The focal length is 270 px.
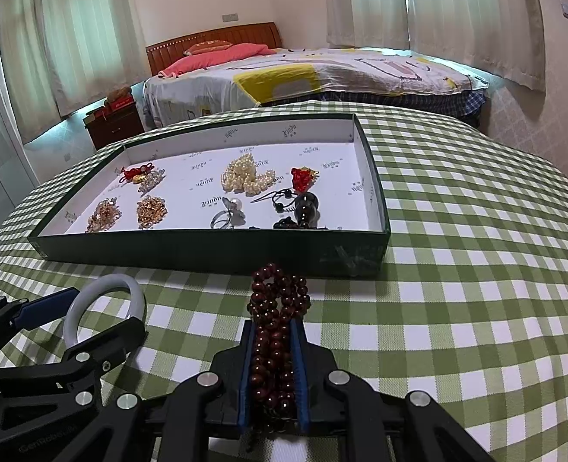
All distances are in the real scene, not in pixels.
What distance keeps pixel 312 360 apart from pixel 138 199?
10.02 inches

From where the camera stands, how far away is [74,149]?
1.83 meters

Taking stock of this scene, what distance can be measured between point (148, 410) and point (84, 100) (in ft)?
8.54

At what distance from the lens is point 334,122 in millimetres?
283

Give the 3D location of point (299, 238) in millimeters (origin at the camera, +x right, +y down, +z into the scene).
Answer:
(7, 4, 129)

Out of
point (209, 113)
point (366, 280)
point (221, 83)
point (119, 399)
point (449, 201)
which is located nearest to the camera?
point (119, 399)

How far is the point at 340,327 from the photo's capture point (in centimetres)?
12.4

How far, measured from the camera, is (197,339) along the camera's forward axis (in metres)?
0.13

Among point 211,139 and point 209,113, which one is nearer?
point 211,139

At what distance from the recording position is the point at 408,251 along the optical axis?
0.520 feet

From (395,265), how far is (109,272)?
206 millimetres

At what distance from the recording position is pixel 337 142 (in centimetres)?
29.4

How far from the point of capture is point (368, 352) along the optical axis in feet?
0.36

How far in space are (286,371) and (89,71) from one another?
266.2cm

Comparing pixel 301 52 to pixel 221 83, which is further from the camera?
pixel 301 52

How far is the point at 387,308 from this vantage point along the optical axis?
129 millimetres

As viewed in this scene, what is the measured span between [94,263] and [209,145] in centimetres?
20.6

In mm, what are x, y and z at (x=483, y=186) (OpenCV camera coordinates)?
(206, -54, 215)

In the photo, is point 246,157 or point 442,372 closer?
point 442,372

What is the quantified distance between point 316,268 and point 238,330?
2.10 inches

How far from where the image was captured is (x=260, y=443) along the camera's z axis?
0.08 metres

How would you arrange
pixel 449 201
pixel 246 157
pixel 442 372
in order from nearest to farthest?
pixel 442 372 → pixel 449 201 → pixel 246 157

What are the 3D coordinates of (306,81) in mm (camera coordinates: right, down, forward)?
(60, -374, 585)
